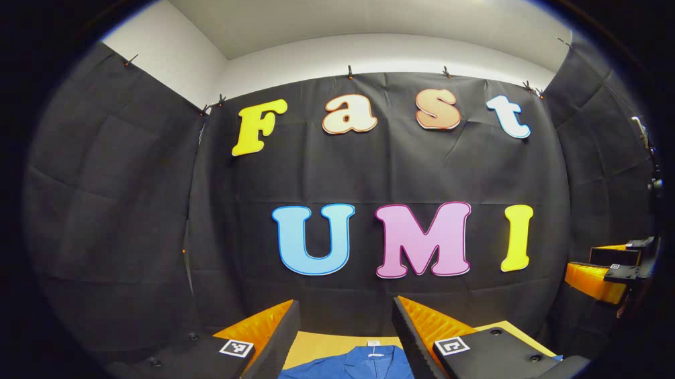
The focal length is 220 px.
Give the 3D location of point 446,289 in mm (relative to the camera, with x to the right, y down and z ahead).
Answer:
(417, 423, 659)

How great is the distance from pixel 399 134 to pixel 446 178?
0.272 meters

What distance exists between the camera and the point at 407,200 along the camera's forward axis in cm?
76.5

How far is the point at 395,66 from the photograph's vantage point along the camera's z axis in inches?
38.76

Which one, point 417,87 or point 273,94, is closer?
point 417,87

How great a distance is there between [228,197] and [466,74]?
57.56 inches

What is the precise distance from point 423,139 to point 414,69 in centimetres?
54.9

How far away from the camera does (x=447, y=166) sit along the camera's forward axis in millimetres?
751

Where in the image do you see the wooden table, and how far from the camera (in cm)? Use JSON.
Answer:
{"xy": [320, 347], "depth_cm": 60.4}

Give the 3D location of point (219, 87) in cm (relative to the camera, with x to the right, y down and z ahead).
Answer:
(-83.9, -85.5, 121.0)

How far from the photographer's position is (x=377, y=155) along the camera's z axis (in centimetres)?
84.5

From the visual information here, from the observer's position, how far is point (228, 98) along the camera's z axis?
114.6 centimetres

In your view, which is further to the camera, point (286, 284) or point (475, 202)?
point (286, 284)

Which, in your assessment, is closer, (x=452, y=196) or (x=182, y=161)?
(x=452, y=196)

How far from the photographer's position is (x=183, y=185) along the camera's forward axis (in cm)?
92.5

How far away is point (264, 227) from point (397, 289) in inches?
24.19

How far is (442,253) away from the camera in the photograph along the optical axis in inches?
26.98

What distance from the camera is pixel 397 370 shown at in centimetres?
39.7
